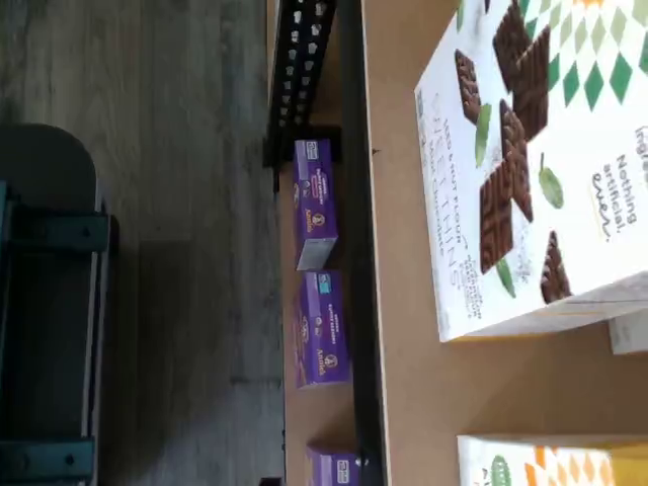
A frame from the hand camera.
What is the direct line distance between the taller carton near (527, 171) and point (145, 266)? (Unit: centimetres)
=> 88.4 cm
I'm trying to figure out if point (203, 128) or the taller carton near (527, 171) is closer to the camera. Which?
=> The taller carton near (527, 171)
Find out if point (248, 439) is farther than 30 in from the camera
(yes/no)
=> Yes
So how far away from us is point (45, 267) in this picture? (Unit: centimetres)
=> 66.6 cm
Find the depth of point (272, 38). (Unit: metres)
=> 1.029 m
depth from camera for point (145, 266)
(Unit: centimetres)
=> 100.7 cm
